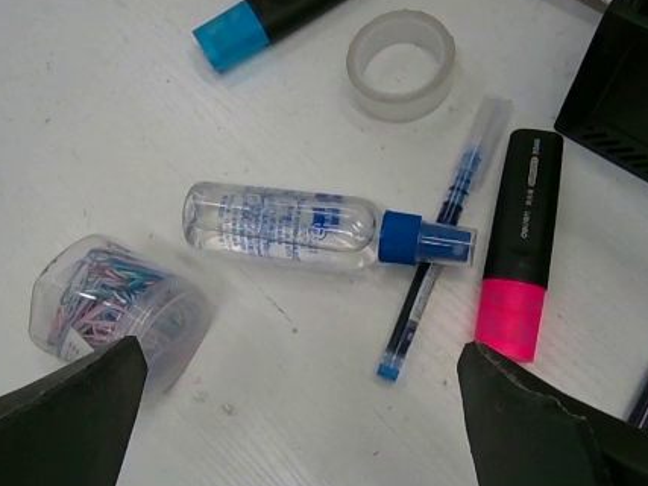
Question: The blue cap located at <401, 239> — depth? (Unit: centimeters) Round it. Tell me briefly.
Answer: The blue cap located at <401, 239> is at a depth of 25 cm.

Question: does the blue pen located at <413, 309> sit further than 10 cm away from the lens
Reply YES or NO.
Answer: YES

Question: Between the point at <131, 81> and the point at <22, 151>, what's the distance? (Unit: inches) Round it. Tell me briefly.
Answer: The distance of the point at <131, 81> from the point at <22, 151> is about 3 in.

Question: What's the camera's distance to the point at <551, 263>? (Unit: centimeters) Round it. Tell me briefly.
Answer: The z-distance from the camera to the point at <551, 263> is 27 cm.

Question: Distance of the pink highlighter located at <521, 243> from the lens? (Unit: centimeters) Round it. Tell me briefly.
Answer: The distance from the camera to the pink highlighter located at <521, 243> is 26 cm.

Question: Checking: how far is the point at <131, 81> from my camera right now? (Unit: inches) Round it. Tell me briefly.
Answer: Seen from the camera, the point at <131, 81> lies at a depth of 13 in.

